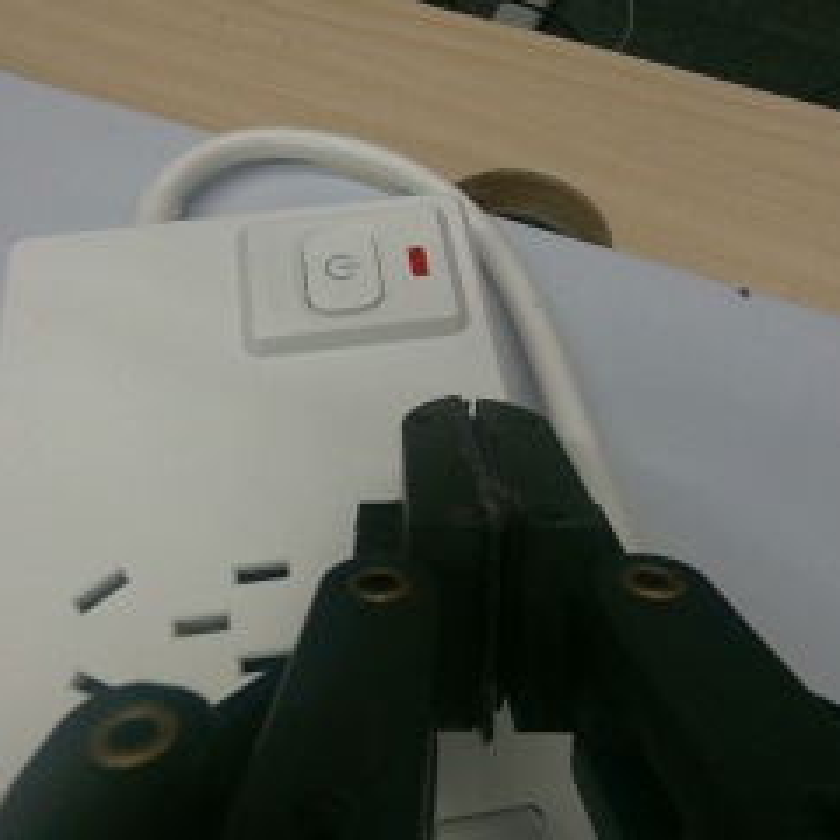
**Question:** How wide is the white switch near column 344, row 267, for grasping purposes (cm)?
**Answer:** 1.3

